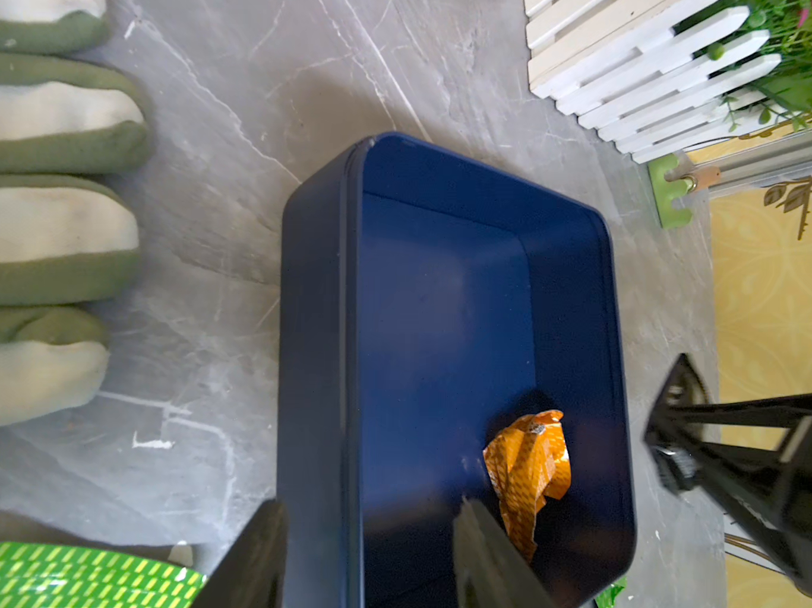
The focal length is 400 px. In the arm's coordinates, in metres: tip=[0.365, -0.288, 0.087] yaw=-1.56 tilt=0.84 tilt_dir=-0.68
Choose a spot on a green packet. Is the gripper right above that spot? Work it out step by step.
Green packet: pixel (54, 603)
Where the gripper would land: (247, 457)
Offset right in the picture ≈ -0.059 m
Offset up in the picture ≈ -0.031 m
Picture right, in the arm's axes = (cos(yaw), sin(yaw)) = (cos(-1.56), sin(-1.56)) = (0.011, -1.000)
Picture up, in the arm's axes = (-sin(yaw), cos(yaw)) = (1.000, 0.011)
Move = offset right × picture right + offset up × picture up = -0.059 × (0.011, -1.000) + (-0.031) × (1.000, 0.011) = (-0.032, 0.059) m
New position = tip + move = (0.365, -0.288) + (-0.032, 0.059) = (0.333, -0.229) m
Distance to move = √((-0.032)² + 0.059²) = 0.067 m
Lined up (within 0.02 m)? 0.067 ≥ 0.02, so no
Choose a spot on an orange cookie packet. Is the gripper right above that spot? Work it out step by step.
Orange cookie packet: pixel (525, 452)
Where the gripper would land: (247, 457)
Offset right in the picture ≈ 0.151 m
Offset up in the picture ≈ -0.014 m
Picture right, in the arm's axes = (cos(yaw), sin(yaw)) = (cos(-1.56), sin(-1.56)) = (0.011, -1.000)
Picture up, in the arm's axes = (-sin(yaw), cos(yaw)) = (1.000, 0.011)
Move = offset right × picture right + offset up × picture up = 0.151 × (0.011, -1.000) + (-0.014) × (1.000, 0.011) = (-0.012, -0.151) m
New position = tip + move = (0.365, -0.288) + (-0.012, -0.151) = (0.353, -0.439) m
Distance to move = √((-0.012)² + (-0.151)²) = 0.151 m
Lined up (within 0.02 m)? 0.151 ≥ 0.02, so no
